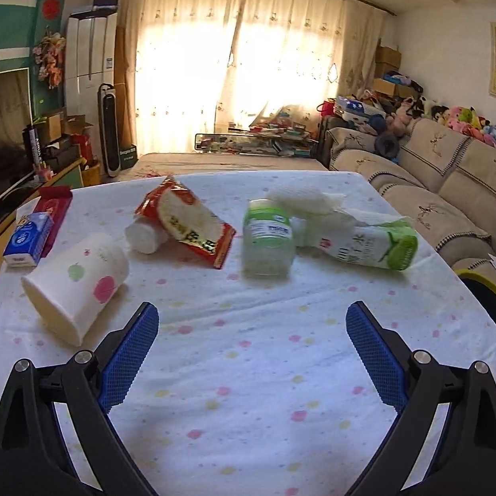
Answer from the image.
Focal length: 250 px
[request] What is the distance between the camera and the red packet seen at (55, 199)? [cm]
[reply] I'd say 28.1cm.
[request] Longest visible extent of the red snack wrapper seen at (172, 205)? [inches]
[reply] I'd put the red snack wrapper seen at (172, 205) at 4.1in.
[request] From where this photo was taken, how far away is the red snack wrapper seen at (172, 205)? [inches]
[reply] About 9.6in from the camera.
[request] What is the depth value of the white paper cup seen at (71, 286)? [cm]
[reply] Somewhere near 13.5cm.
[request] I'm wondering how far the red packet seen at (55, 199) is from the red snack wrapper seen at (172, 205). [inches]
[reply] Looks like 8.5in.
